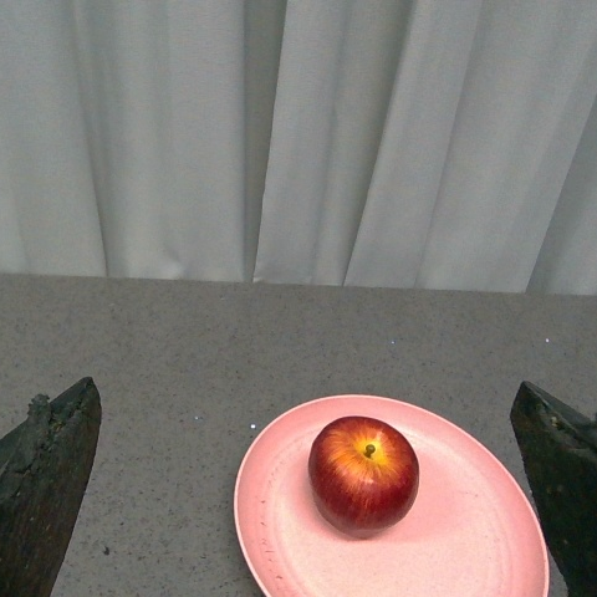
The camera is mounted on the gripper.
Within the frame, could more equal-width items be lined up side by side to the right of the salmon-pink plate located at (x=469, y=540) than to its left?
Answer: No
If grasping right here misses the apple, was the gripper too far to the left or right in the camera view?
Answer: Left
Does dragging the salmon-pink plate located at (x=469, y=540) leftward take it away from the middle of the image?
Answer: No
